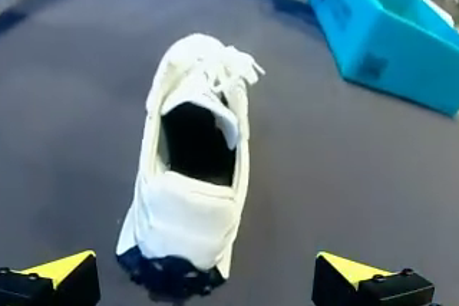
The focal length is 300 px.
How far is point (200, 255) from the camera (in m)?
0.16
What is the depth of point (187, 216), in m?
0.15
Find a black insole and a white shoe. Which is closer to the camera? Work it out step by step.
Black insole: at (198, 153), depth ≈ 24.8 cm
White shoe: at (180, 203), depth ≈ 14.6 cm
Depths: 14.6 < 24.8
Closer to the camera: white shoe
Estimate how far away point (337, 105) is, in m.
0.41
